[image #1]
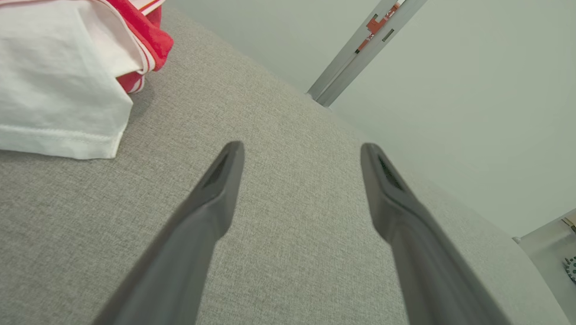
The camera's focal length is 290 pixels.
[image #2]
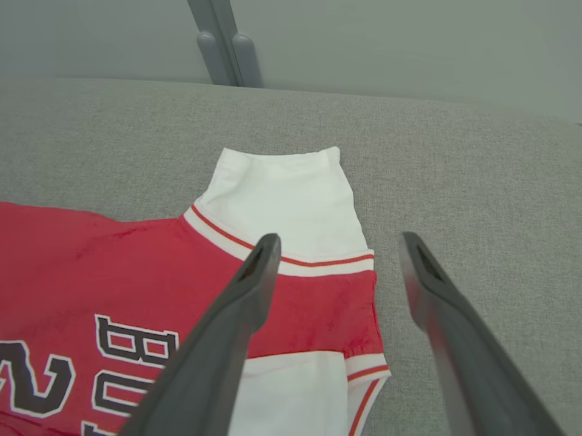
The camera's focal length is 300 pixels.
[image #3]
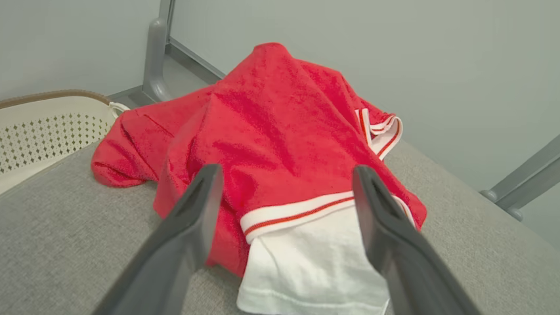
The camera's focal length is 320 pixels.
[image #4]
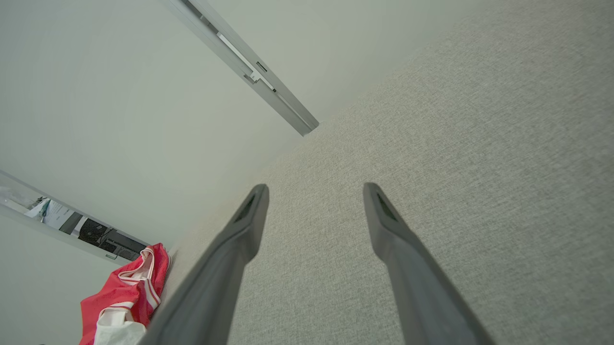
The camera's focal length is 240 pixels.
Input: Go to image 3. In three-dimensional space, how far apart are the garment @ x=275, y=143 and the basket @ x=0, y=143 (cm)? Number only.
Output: 51.8
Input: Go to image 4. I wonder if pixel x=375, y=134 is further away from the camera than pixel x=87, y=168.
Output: nope
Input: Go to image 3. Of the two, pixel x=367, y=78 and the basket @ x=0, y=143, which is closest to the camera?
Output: basket @ x=0, y=143
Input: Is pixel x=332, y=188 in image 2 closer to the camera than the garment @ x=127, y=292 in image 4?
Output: yep
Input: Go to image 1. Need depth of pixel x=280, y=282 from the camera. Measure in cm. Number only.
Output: 21.8
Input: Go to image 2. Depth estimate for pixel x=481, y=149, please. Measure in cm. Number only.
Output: 28.6
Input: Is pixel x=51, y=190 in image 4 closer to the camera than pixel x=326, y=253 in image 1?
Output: nope
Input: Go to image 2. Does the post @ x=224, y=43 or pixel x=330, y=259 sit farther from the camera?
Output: post @ x=224, y=43
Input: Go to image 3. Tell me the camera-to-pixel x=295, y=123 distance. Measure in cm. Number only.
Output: 25.1
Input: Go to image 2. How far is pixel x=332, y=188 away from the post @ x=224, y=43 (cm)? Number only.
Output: 49.2
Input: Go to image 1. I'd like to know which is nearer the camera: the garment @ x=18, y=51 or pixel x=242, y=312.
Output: garment @ x=18, y=51
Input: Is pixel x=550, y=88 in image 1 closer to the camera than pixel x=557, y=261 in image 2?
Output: nope
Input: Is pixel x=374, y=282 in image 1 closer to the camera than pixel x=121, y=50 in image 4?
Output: yep
